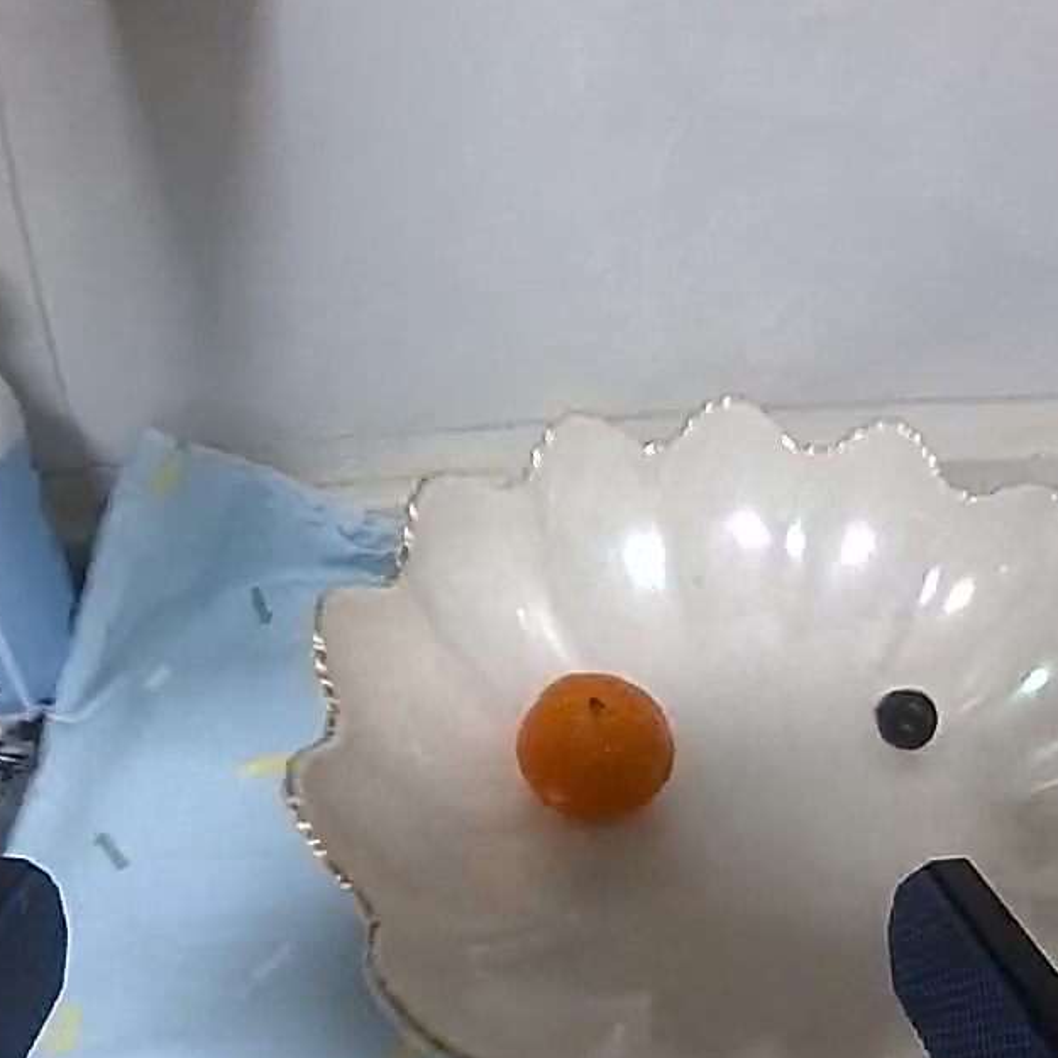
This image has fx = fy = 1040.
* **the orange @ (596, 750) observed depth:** 297 millimeters
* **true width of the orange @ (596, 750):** 46 millimeters
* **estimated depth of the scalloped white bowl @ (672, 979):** 272 millimeters
